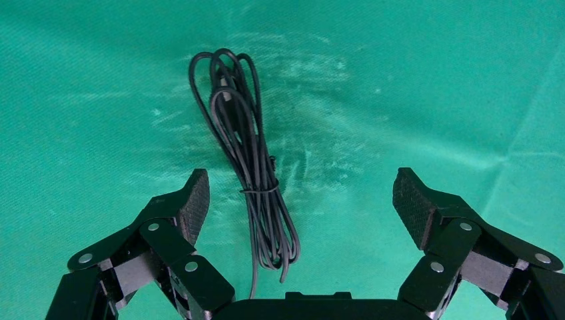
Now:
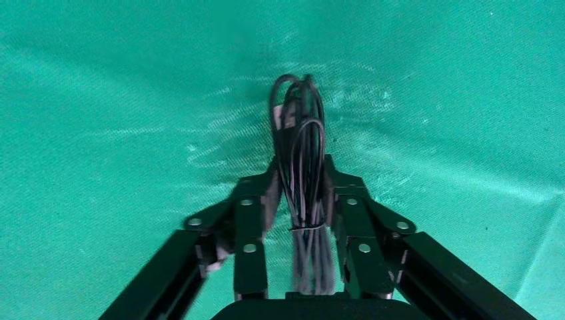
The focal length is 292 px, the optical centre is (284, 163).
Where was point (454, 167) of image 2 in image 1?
[405, 135]
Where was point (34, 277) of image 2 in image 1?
[4, 237]
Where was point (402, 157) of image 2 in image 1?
[356, 124]
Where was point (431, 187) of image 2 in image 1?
[384, 153]
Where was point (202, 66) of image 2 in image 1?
[164, 33]
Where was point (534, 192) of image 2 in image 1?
[478, 159]
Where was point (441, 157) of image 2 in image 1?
[393, 125]
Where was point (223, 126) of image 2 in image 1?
[186, 92]
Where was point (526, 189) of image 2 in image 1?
[471, 156]
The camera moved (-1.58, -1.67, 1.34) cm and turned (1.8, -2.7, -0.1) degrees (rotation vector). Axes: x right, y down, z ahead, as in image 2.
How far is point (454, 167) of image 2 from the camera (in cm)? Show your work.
Match in image 1: (405, 135)
Lens distortion: small
With the camera's turn undone = (405, 135) rotated by (-1.8, 2.7, 0.1) degrees = (421, 144)
Shift in x = 421 - 454 = -33 px
Pixels from centre = 421 - 284 = 137 px
Depth = (focal length * move right - pixels from centre * move ahead) / shift = (292 * (-1.58) - 137 * 1.34) / (-33) = (-461.36 - 183.58) / (-33) = -644.94 / (-33) = 19.5 cm
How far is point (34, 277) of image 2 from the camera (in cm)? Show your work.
Match in image 1: (4, 237)
Lens distortion: small
With the camera's turn undone = (4, 237) rotated by (-1.8, 2.7, 0.1) degrees = (27, 243)
Shift in y = 243 - 277 = -34 px
Pixels from centre = 243 - 163 = 80 px
Depth = (focal length * move down - pixels from centre * move ahead) / shift = (292 * (-1.67) - 80 * 1.34) / (-34) = (-487.64 - 107.2) / (-34) = -594.84 / (-34) = 17.5 cm
